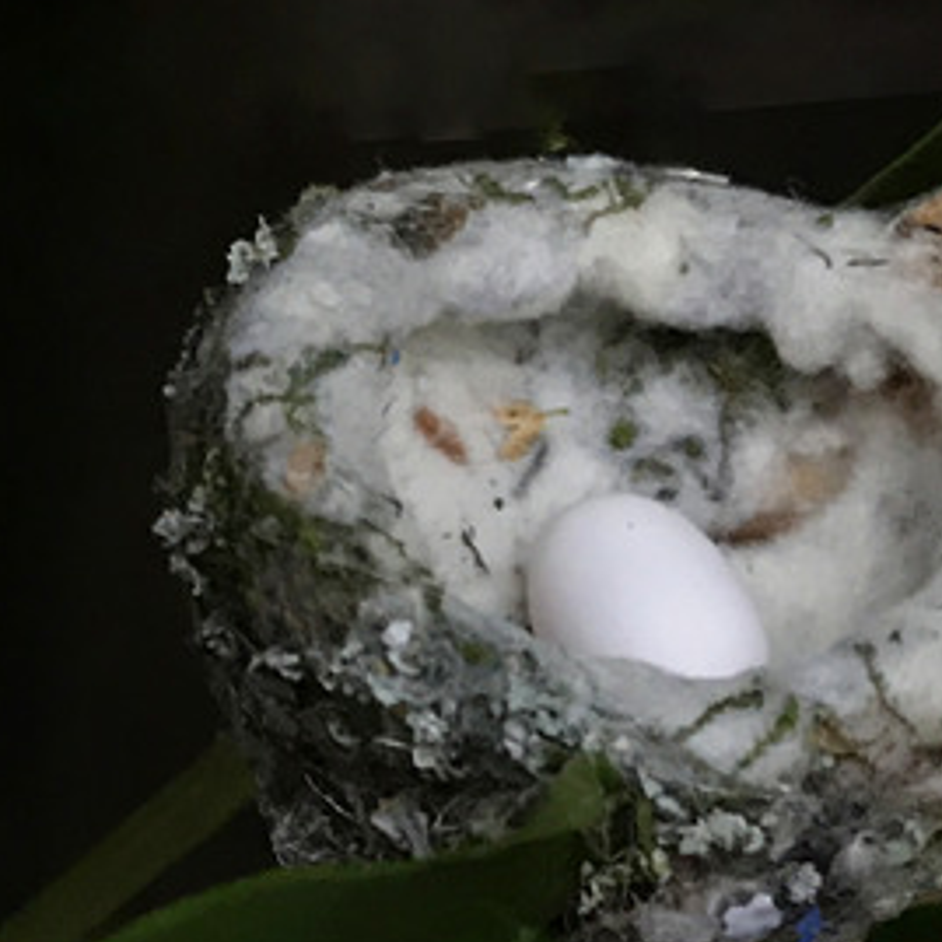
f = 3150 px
Prompt: Please give distance of the white egg at column 642, row 590 from point column 439, row 449.
Response: about 18 mm

Prompt: How far away from the viewer does the white egg at column 642, row 590 sit?
Response: about 144 mm

Prompt: Please report the distance between the lens and point column 537, row 400.
Response: about 161 mm

Prompt: What's the range from the camera to point column 541, row 190?
Response: about 145 mm

Prompt: In this photo, does point column 439, row 449 lie less than 100 mm from the point the shot was taken from? True or false?
Response: false

Prompt: Is it more than 310 mm from the camera to point column 873, row 471? True or false?
Response: false

Prompt: Length of the straight line joining point column 537, row 400 and point column 541, row 190?
Response: about 19 mm

